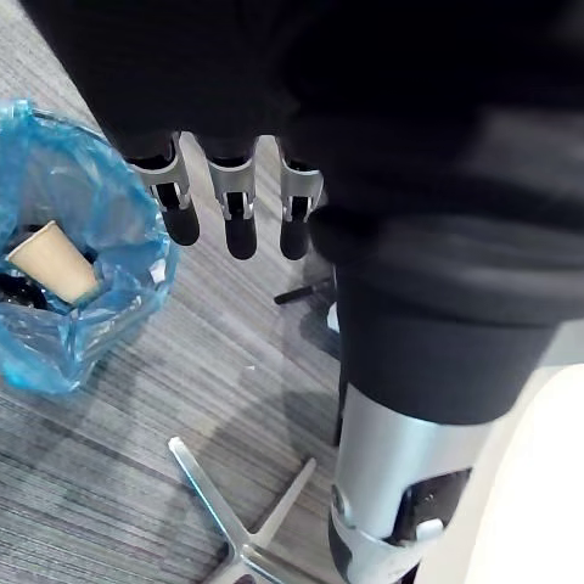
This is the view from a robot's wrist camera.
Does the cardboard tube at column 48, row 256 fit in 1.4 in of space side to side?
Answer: no
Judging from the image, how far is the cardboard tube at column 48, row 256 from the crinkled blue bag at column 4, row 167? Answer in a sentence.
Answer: In the real scene, the cardboard tube at column 48, row 256 and the crinkled blue bag at column 4, row 167 are separated by 0.106 m, point to point.
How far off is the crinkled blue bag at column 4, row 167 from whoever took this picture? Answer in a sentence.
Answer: The estimated depth of the crinkled blue bag at column 4, row 167 from the camera is 0.421 m.
